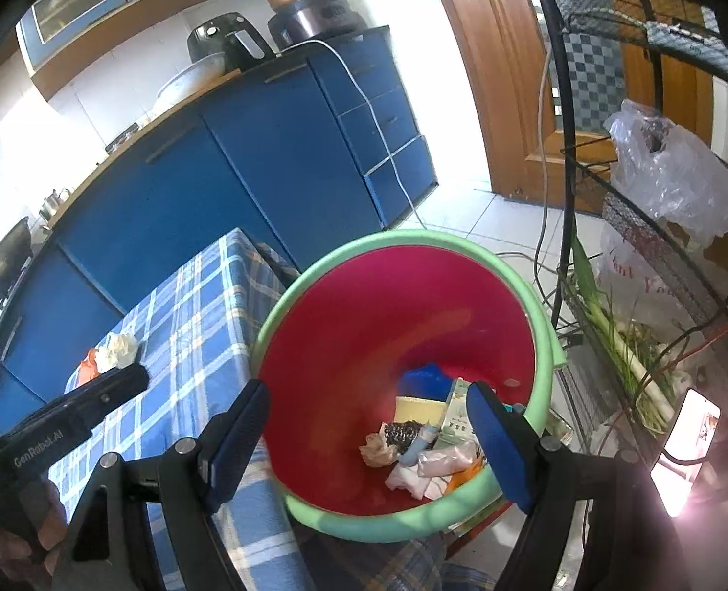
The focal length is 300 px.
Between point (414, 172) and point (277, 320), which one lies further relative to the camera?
point (414, 172)

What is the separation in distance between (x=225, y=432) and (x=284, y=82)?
2.975ft

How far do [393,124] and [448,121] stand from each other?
22.6 cm

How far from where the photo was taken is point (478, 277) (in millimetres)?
239

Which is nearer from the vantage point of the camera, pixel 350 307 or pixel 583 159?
pixel 350 307

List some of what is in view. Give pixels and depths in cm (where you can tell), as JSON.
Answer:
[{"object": "ball", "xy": [120, 347], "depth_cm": 26.7}, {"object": "wrapper", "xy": [86, 371]}, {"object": "black wire rack", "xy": [566, 102]}]

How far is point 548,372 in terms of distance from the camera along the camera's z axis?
0.463ft

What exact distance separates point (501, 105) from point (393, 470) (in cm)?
104.1

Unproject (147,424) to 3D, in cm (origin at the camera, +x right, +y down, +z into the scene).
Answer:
(-20.6, 12.0, 21.0)

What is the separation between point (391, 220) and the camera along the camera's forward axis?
1177 millimetres

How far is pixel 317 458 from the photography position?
0.895ft

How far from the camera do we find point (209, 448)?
0.225 ft

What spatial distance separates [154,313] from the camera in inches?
13.79

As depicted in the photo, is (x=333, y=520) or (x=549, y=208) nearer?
(x=333, y=520)

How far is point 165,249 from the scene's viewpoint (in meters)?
0.621

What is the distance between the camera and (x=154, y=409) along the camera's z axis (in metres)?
0.220

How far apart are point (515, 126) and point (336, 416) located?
3.299ft

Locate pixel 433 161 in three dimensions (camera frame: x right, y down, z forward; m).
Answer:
(0.308, -0.604, 1.225)
